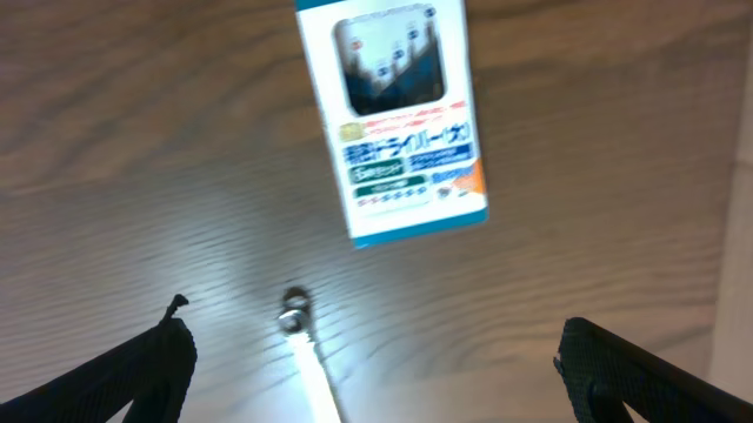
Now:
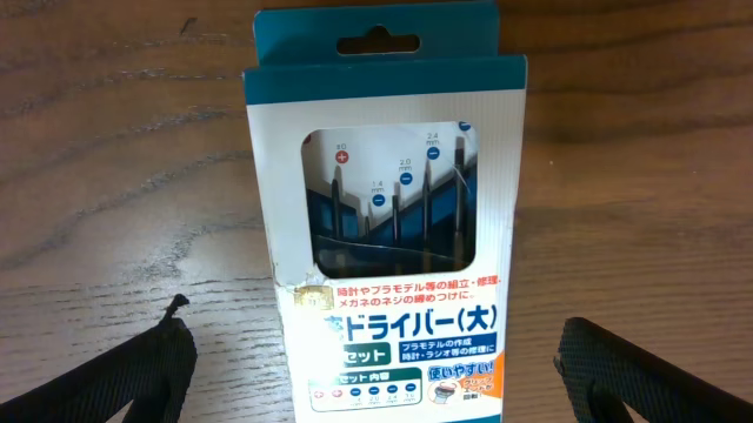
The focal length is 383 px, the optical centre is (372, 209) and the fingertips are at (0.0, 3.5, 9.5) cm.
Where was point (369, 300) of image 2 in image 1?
[386, 128]
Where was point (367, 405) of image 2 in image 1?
[394, 208]
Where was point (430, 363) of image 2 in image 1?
[431, 170]
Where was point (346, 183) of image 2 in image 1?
[361, 64]
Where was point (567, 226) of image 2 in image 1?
[513, 77]
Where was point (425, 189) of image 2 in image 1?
[412, 59]
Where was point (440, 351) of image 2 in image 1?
[437, 160]
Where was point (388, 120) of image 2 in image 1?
[381, 12]
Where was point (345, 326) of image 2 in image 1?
[374, 148]
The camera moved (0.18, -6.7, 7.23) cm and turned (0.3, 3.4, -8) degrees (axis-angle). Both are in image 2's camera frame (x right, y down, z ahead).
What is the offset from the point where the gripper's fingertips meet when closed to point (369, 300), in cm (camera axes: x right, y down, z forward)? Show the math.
Match in image 1: (386, 128)
Lens distortion: small
Without the rotation = (386, 128) rotated by (-0.3, -3.4, 8) degrees = (374, 131)
Parallax in y = 131 − 300 = -169 px
Pixels from centre = 131 − 209 = -78 px
Depth = (focal length × move down − pixels from centre × move ahead) / parallax = (383 × (-6.7) − (-78) × 7.23) / (-169) = (-2566.1 − (-563.94)) / (-169) = -2002.16 / (-169) = 11.8 cm
Right of the camera = (x − centre x) × depth / focal length = (369 − 372) × 11.8 / 383 = -0.1 cm
Down from the camera = (y − centre y) × depth / focal length = (300 − 209) × 11.8 / 383 = 2.8 cm
From the fingertips = (right, down, depth) − fingertips = (-0.1, 2.8, 11.8) − (0.0, 3.5, 9.5) = (-0.1, -0.7, 2.3) cm
Would closing now pinch that exact spot? no
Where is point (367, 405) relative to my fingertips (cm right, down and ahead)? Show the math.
Match in image 1: (394, 208)
Lens distortion: small
Without the rotation = (394, 208) rotated by (-0.3, -3.4, 8) degrees = (371, 211)
Parallax in y = 211 − 405 = -194 px
Pixels from centre = 211 − 209 = 2 px
Depth = (focal length × move down − pixels from centre × move ahead) / parallax = (383 × (-6.7) − 2 × 7.23) / (-194) = (-2566.1 − 14.46) / (-194) = -2580.56 / (-194) = 13.3 cm
Right of the camera = (x − centre x) × depth / focal length = (367 − 372) × 13.3 / 383 = -0.2 cm
Down from the camera = (y − centre y) × depth / focal length = (405 − 209) × 13.3 / 383 = 6.8 cm
From the fingertips = (right, down, depth) − fingertips = (-0.2, 6.8, 13.3) − (0.0, 3.5, 9.5) = (-0.2, 3.3, 3.8) cm
Would closing now pinch that exact spot? no
